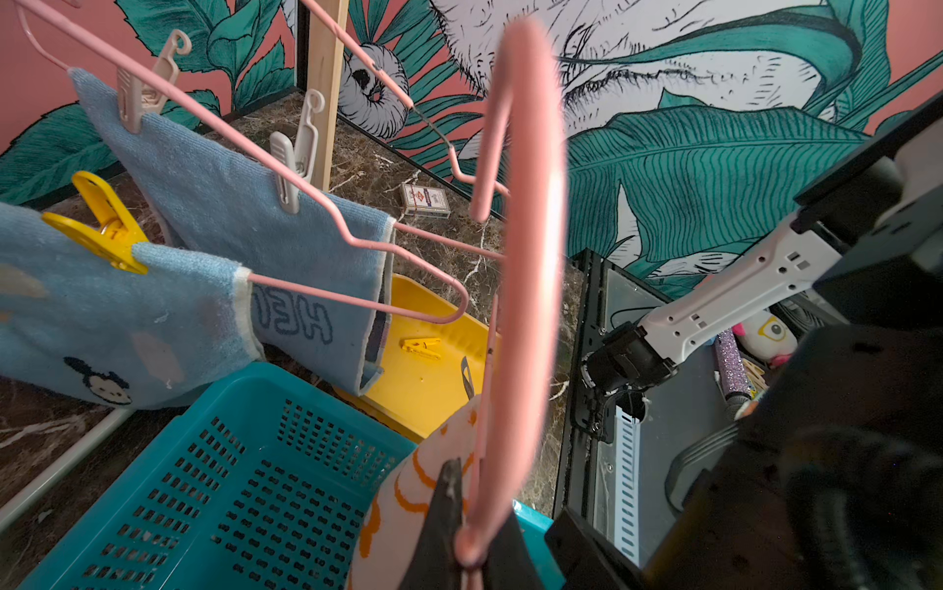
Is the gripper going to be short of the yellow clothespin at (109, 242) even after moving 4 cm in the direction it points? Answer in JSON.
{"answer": true}
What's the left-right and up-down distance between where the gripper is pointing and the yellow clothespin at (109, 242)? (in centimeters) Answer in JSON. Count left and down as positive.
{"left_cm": 17, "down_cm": -4}
